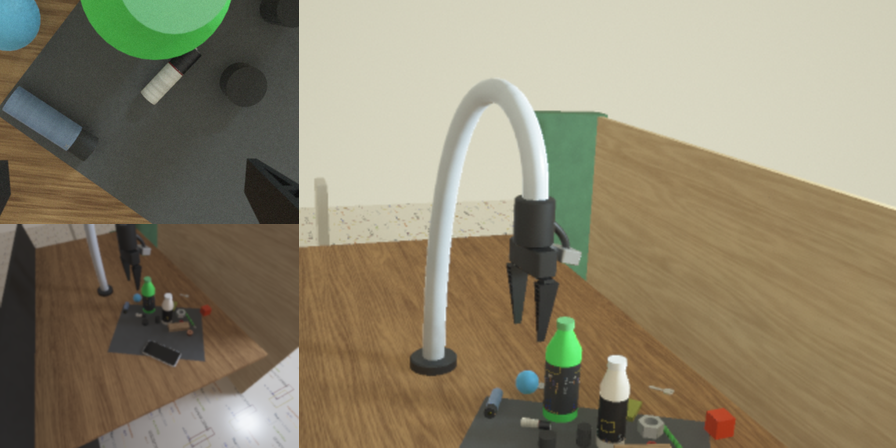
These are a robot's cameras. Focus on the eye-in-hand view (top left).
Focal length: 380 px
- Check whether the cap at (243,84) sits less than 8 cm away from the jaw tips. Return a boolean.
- False
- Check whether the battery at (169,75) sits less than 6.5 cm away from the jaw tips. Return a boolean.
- False
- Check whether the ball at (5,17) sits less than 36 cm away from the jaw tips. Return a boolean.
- True
